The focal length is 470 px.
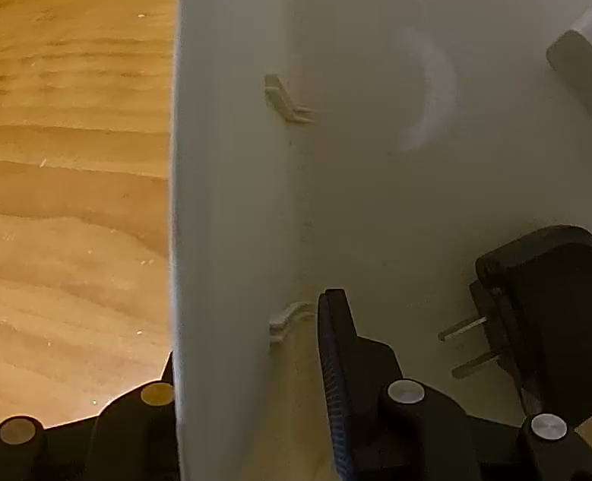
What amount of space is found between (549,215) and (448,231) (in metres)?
0.035

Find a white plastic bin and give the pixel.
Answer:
(232, 55)

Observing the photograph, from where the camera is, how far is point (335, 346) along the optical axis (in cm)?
9.7

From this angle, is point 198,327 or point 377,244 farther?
point 377,244

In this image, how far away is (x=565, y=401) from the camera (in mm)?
113

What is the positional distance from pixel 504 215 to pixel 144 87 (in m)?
0.128

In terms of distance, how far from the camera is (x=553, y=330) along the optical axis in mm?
113

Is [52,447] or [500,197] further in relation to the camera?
[500,197]

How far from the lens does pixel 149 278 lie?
152 millimetres

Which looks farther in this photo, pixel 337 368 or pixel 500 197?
pixel 500 197

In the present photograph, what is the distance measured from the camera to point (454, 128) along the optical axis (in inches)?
5.44

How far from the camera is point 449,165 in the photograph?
0.455 feet

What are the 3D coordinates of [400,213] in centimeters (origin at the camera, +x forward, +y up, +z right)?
(14.0, 0.8, 3.2)

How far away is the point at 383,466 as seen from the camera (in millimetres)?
70

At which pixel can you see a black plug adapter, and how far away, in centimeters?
(543,323), 11.3 centimeters

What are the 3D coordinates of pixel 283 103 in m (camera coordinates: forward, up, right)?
(0.123, 0.037, -0.003)

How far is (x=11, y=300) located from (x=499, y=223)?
0.179 metres

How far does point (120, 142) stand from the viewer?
0.497ft

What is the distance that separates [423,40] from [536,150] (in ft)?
0.170
